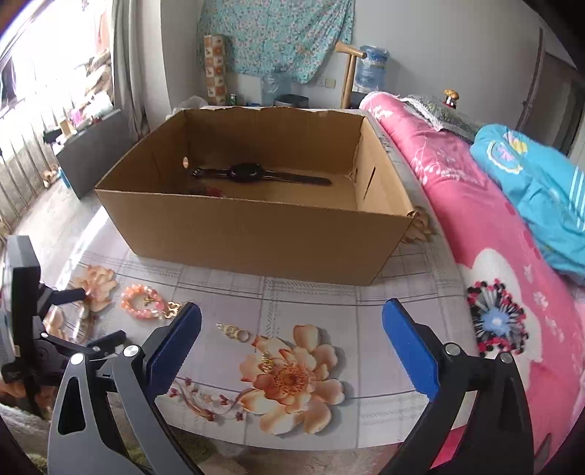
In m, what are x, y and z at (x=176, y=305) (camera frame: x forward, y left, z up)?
(0.214, 0.123, -0.068)

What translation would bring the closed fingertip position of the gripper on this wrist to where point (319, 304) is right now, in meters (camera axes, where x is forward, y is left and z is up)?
(0.098, -0.030, -0.029)

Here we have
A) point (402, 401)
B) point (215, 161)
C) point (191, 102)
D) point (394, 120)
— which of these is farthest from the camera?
point (191, 102)

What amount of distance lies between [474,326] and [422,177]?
0.305 m

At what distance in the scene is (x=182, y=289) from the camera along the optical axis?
227mm

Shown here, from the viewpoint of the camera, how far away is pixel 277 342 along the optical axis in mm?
199

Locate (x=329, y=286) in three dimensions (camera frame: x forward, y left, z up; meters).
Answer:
(0.240, -0.043, -0.049)

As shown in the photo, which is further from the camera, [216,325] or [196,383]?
[216,325]

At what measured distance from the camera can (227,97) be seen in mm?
1712

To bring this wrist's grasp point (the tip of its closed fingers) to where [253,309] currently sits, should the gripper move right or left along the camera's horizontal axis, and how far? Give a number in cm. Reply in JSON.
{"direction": "left", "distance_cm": 3.9}

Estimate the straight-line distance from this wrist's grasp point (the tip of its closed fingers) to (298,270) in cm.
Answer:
9.7

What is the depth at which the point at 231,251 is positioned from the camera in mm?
208

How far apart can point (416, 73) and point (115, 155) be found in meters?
2.589

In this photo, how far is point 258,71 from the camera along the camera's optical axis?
1581 mm

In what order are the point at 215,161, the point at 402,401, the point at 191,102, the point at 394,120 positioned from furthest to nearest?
1. the point at 191,102
2. the point at 394,120
3. the point at 215,161
4. the point at 402,401

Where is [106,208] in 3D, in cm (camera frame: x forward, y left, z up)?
(17.9, 19.5, 3.5)

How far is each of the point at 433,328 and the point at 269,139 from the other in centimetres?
34.7

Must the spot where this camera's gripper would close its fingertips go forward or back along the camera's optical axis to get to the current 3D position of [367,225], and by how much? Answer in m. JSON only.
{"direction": "forward", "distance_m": 0.032}

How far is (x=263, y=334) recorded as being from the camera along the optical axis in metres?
0.204

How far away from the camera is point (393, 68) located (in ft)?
4.635

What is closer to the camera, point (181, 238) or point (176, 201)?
point (176, 201)

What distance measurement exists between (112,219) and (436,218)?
1.445ft

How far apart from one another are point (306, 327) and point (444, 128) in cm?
74.3

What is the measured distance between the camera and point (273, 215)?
0.161 meters

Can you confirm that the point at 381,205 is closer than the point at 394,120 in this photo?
Yes

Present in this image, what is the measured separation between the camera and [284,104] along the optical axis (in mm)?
1465

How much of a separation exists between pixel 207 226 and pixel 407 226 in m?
0.163
